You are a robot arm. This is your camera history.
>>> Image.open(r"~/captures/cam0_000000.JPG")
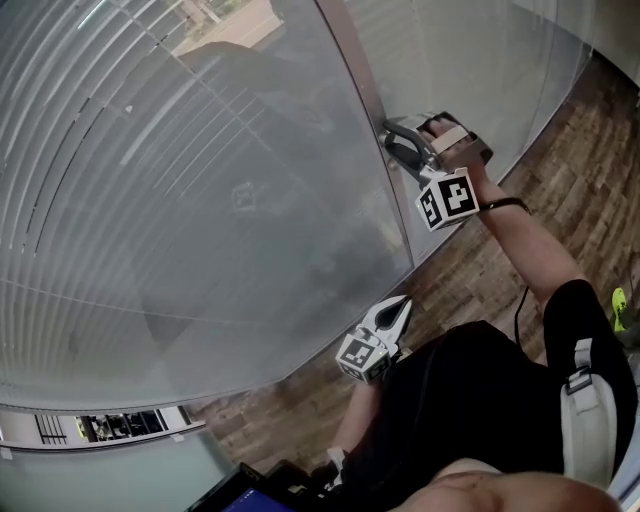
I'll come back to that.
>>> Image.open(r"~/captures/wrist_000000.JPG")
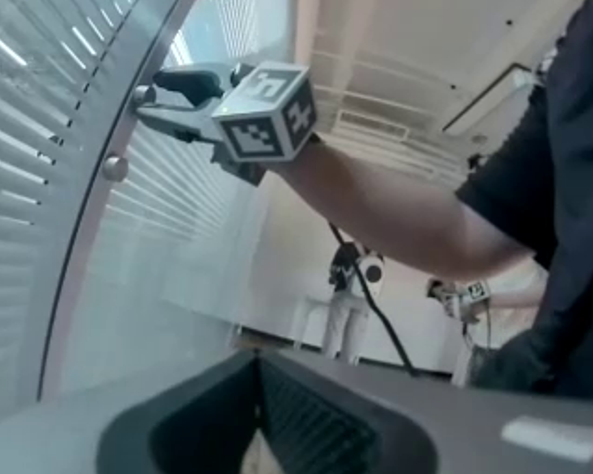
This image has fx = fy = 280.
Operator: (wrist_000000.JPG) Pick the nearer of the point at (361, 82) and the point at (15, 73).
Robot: the point at (15, 73)
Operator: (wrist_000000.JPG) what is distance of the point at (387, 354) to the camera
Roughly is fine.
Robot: 3.5 metres
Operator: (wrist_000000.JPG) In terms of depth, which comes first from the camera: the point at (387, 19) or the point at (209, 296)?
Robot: the point at (209, 296)
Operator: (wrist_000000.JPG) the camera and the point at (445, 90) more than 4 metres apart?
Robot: no
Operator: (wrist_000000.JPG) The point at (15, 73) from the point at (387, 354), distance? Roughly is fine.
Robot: 3.9 metres
